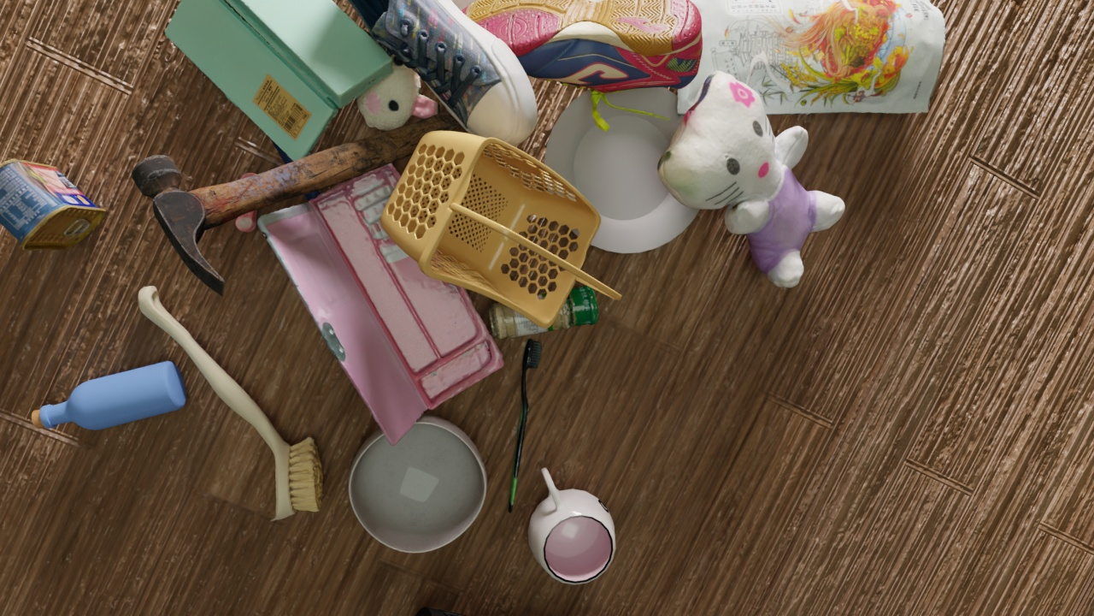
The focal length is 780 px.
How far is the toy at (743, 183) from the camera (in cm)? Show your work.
Edges: (689, 108), (829, 228)
True size across the line of sight: about 18.2 cm
Apparent size = sqrt((829 - 689)^2 + (228 - 108)^2) = 184 px
Depth = focal length * true size / apparent size = 780 * 18.2 / 184 = 77.2 cm
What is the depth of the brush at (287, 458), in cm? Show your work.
Edges: (146, 285), (294, 514)
True size across the line of sight: about 26.5 cm
Apparent size = sqrt((294 - 146)^2 + (514 - 285)^2) = 273 px
Depth = focal length * true size / apparent size = 780 * 26.5 / 273 = 75.7 cm
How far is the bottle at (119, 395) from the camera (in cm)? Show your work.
Edges: (33, 420), (184, 382)
True size across the line of sight: about 14.7 cm
Apparent size = sqrt((184 - 33)^2 + (420 - 382)^2) = 156 px
Depth = focal length * true size / apparent size = 780 * 14.7 / 156 = 73.5 cm
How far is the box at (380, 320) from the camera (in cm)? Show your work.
Edges: (323, 192), (444, 400)
True size across the line of sight: about 22.8 cm
Apparent size = sqrt((444 - 323)^2 + (400 - 192)^2) = 241 px
Depth = focal length * true size / apparent size = 780 * 22.8 / 241 = 73.8 cm
